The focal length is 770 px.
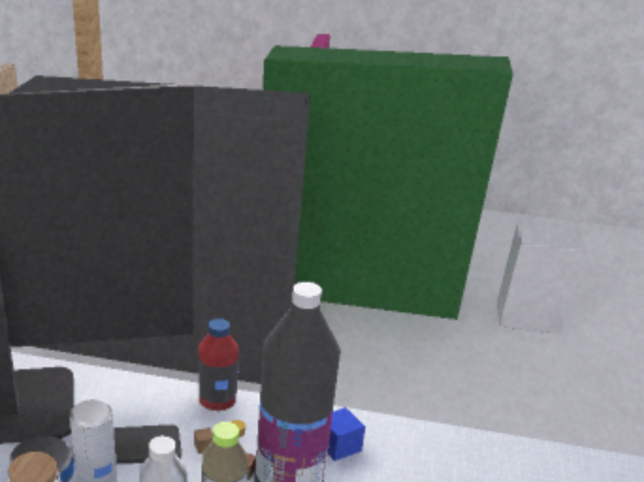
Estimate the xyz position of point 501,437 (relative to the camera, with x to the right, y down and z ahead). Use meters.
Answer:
(0.252, 0.282, 1.153)

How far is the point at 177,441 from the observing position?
105.4 cm

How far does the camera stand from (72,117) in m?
0.925

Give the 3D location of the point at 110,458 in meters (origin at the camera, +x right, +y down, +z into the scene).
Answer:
(-0.261, 0.272, 0.924)

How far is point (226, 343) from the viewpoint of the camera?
110.0 cm

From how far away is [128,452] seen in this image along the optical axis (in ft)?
3.351

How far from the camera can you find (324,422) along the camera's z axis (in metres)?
0.913

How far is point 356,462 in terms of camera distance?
107.1cm

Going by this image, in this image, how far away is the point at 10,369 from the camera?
1026 mm

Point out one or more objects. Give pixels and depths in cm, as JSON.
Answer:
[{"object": "bottle", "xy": [296, 407], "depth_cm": 88.3}, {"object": "can", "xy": [95, 449], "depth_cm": 90.1}]

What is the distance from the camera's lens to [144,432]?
106.3 cm
